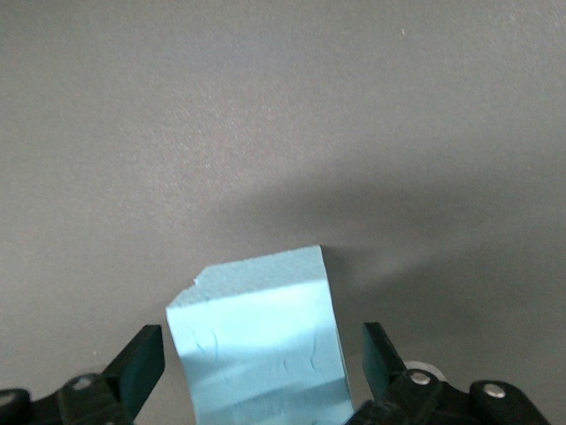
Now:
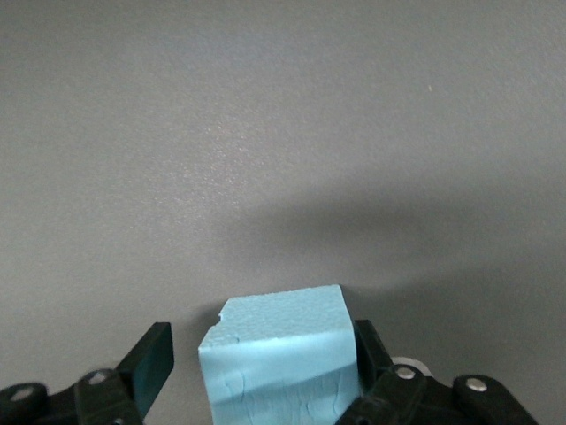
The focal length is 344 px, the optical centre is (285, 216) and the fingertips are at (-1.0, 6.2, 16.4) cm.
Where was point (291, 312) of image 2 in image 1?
[267, 272]
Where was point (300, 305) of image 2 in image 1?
[277, 265]
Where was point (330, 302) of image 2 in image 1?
[308, 259]
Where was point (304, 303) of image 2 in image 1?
[281, 263]
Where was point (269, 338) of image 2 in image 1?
[240, 294]
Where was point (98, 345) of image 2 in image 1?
[84, 347]
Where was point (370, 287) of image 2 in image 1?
[352, 246]
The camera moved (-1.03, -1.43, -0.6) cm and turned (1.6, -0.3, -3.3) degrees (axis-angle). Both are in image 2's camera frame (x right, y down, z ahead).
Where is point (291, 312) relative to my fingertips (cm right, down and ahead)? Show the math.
Same point in image 1: (267, 272)
Lens distortion: small
Corrected for the turn = (267, 272) rotated by (-1.6, 0.3, 3.3) degrees = (265, 281)
Shift in y = 281 - 312 = -31 px
Pixels from centre = 281 - 216 = 65 px
Depth = (focal length × move down - pixels from centre × move ahead) / shift = (344 × (-1.43) - 65 × (-0.6)) / (-31) = (-491.92 - (-39)) / (-31) = -452.92 / (-31) = 14.6 cm
Right of the camera = (x - centre x) × depth / focal length = (291 - 285) × 14.6 / 344 = 0.3 cm
Down from the camera = (y - centre y) × depth / focal length = (312 - 216) × 14.6 / 344 = 4.1 cm
Offset = (right, down, depth) - fingertips = (0.3, 4.1, 14.6) - (-1.0, 6.2, 16.4) = (1.3, -2.1, -1.8) cm
Between the fingers? no
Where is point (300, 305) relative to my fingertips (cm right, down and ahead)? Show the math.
Same point in image 1: (277, 265)
Lens distortion: small
Corrected for the turn = (277, 265) rotated by (-1.6, 0.3, 3.3) degrees = (276, 274)
Shift in y = 274 - 305 = -31 px
Pixels from centre = 274 - 216 = 58 px
Depth = (focal length × move down - pixels from centre × move ahead) / shift = (344 × (-1.43) - 58 × (-0.6)) / (-31) = (-491.92 - (-34.8)) / (-31) = -457.12 / (-31) = 14.7 cm
Right of the camera = (x - centre x) × depth / focal length = (300 - 285) × 14.7 / 344 = 0.6 cm
Down from the camera = (y - centre y) × depth / focal length = (305 - 216) × 14.7 / 344 = 3.8 cm
Offset = (right, down, depth) - fingertips = (0.6, 3.8, 14.7) - (-1.0, 6.2, 16.4) = (1.6, -2.4, -1.7) cm
Between the fingers? no
